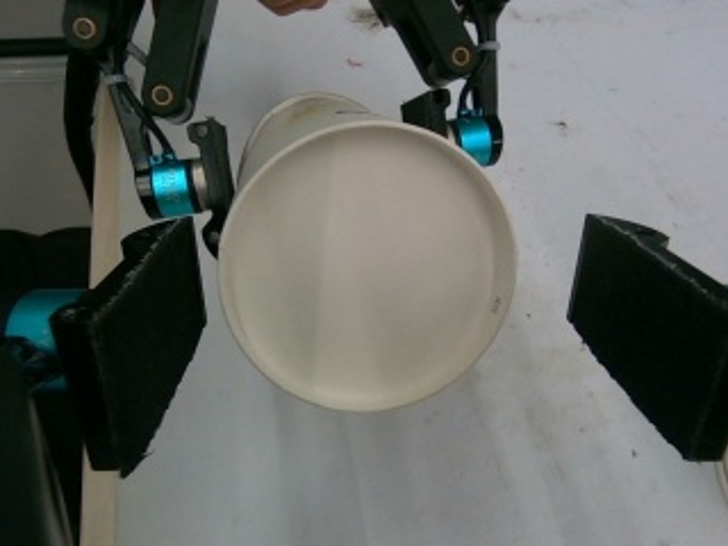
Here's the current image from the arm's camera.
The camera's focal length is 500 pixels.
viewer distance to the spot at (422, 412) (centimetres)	20
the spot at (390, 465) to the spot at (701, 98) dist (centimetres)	32
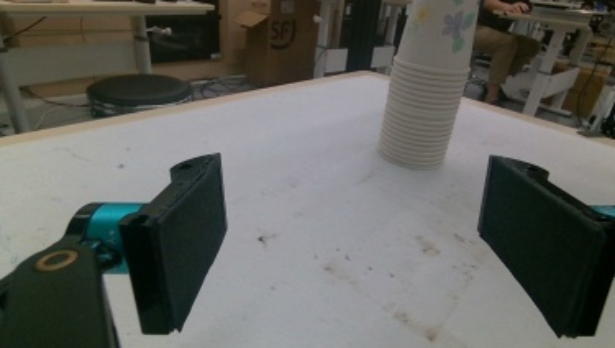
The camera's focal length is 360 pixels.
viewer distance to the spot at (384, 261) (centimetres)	23
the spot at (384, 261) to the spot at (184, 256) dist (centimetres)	18
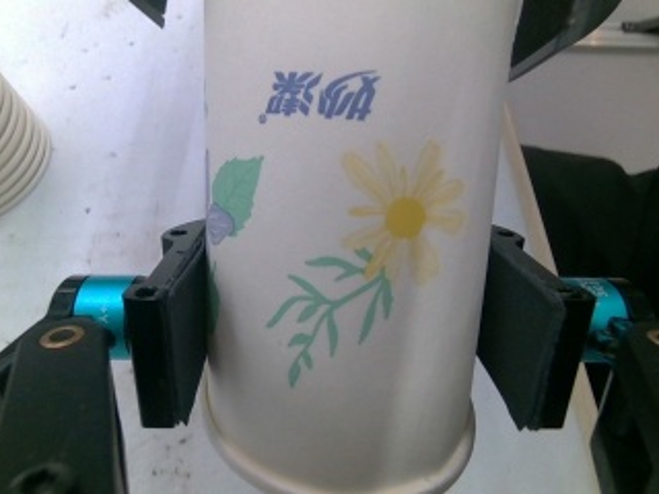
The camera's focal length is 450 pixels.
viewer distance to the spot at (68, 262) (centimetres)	19
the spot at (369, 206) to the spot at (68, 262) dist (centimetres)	17
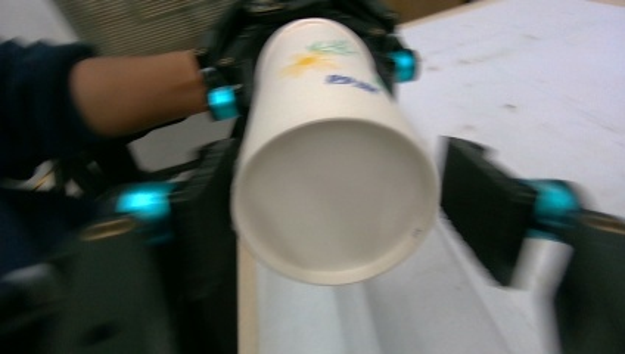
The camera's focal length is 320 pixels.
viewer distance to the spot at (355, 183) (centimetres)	8
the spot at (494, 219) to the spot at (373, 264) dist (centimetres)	3
